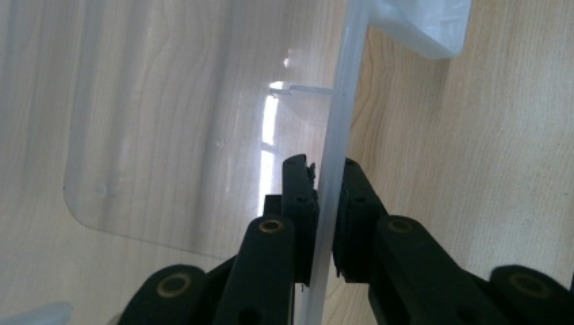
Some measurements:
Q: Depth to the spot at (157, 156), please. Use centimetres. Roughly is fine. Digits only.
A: 19
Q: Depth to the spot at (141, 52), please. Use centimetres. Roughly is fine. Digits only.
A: 19
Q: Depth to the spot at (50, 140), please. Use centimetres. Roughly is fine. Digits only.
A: 20
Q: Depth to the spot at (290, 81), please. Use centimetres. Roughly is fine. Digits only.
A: 18
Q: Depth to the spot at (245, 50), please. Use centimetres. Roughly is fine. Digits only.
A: 18
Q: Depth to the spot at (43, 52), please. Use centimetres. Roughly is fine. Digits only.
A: 20
